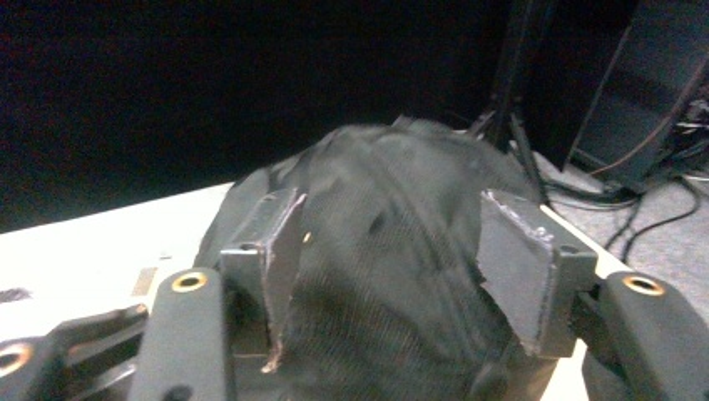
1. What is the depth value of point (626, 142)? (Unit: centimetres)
roughly 124.6 centimeters
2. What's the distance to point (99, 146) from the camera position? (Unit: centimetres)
roughly 94.2 centimeters
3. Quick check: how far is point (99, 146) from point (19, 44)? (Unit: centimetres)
roughly 26.3 centimeters
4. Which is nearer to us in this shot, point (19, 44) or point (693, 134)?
point (19, 44)
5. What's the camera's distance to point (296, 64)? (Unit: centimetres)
roughly 102.3 centimeters
